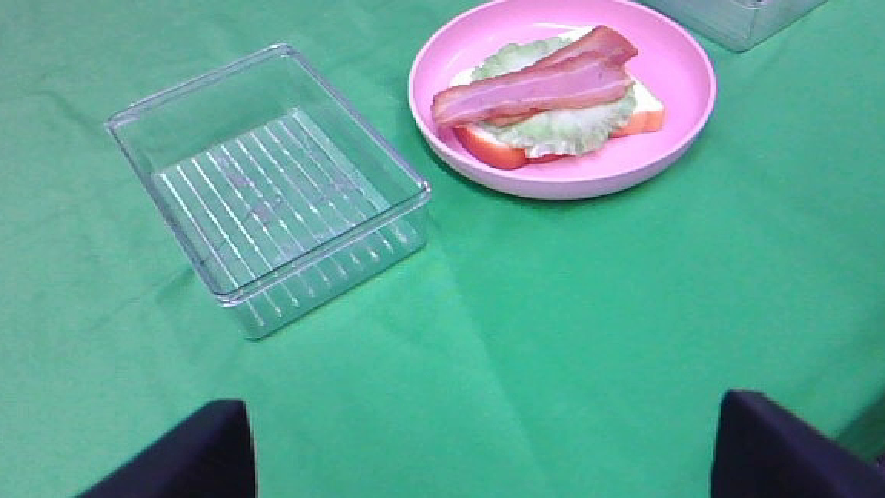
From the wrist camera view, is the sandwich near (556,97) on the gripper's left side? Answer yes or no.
No

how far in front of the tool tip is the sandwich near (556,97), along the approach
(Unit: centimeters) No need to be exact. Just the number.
41

